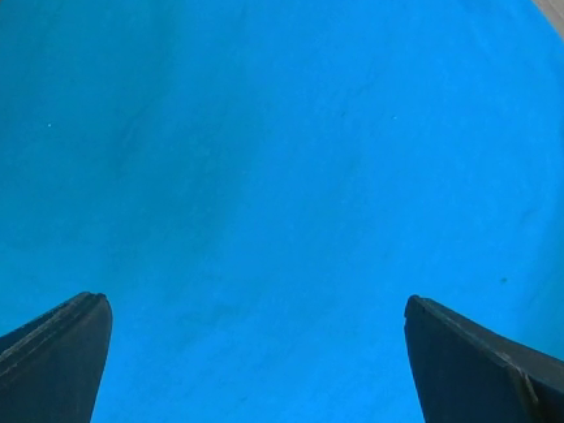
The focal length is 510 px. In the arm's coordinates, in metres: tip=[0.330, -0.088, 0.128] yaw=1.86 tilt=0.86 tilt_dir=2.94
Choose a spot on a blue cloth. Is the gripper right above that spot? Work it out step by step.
Blue cloth: pixel (257, 136)
Where the gripper would land: (144, 251)
Offset right in the image ≈ 0.060 m
Offset up in the image ≈ 0.056 m
Image right, in the arm's axes = (cos(yaw), sin(yaw)) = (cos(1.86), sin(1.86)) = (-0.285, 0.958)
Image up, in the arm's axes = (-sin(yaw), cos(yaw)) = (-0.958, -0.285)
Move = offset right · image right + offset up · image up = 0.060 · (-0.285, 0.958) + 0.056 · (-0.958, -0.285) = (-0.071, 0.042) m
New position = tip + move = (0.330, -0.088) + (-0.071, 0.042) = (0.259, -0.046) m
Distance to move = √((-0.071)² + 0.042²) = 0.082 m
Lined up (within 0.02 m)? 0.082 ≥ 0.02, so no
